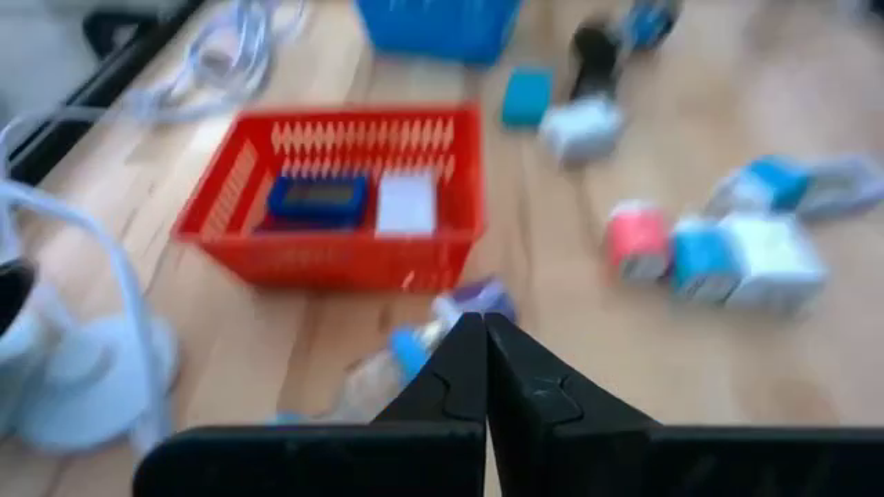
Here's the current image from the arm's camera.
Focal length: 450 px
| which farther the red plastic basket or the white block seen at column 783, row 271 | The red plastic basket. |
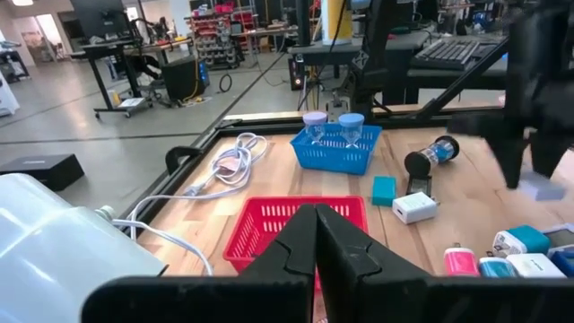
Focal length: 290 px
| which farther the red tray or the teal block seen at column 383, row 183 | The teal block. |
